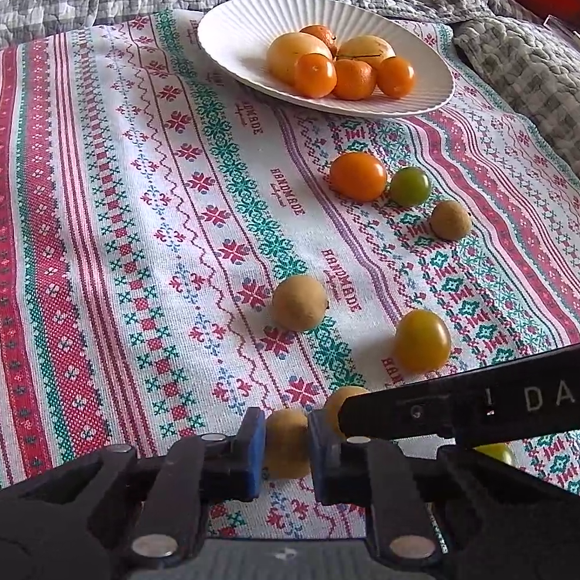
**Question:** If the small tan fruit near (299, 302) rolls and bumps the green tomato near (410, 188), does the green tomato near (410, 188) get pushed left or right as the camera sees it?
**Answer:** right

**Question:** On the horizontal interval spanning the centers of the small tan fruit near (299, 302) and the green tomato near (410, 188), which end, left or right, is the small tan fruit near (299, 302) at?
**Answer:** left

